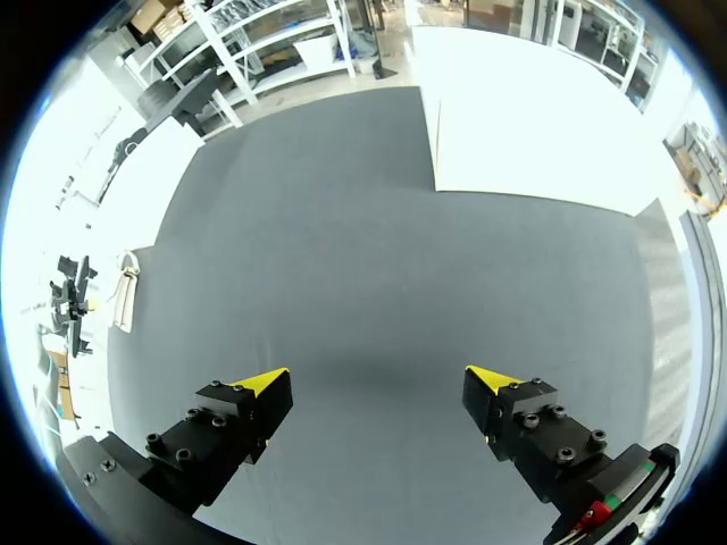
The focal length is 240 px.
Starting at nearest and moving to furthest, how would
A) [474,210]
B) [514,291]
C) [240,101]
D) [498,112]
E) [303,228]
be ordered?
1. [498,112]
2. [514,291]
3. [474,210]
4. [303,228]
5. [240,101]

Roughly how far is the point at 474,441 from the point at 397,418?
0.275ft

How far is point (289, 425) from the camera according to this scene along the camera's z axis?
0.219m

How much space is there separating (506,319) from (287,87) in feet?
9.444

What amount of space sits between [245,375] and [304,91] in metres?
2.502

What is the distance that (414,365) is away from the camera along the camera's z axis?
222 millimetres

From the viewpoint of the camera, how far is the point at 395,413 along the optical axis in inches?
8.22

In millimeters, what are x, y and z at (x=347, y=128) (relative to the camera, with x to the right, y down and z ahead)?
(-49, -257, 343)

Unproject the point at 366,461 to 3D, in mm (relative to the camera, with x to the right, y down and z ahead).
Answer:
(-10, 184, 196)

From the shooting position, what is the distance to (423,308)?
237mm

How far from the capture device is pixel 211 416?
60 mm

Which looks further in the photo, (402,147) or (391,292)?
(402,147)

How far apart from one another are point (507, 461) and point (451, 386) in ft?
0.372

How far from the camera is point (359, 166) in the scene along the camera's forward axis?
1.013 feet

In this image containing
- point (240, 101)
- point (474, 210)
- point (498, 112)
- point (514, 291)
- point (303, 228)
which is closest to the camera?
point (498, 112)

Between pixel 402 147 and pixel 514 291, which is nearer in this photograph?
pixel 514 291

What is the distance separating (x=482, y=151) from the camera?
0.209 m

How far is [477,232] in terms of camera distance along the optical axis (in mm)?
252

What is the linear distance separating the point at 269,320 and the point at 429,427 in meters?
0.211

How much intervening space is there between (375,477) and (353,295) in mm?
200

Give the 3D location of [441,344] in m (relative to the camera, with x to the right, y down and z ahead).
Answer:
(0.064, 0.061, 0.223)

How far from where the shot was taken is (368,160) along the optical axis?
31.0 cm
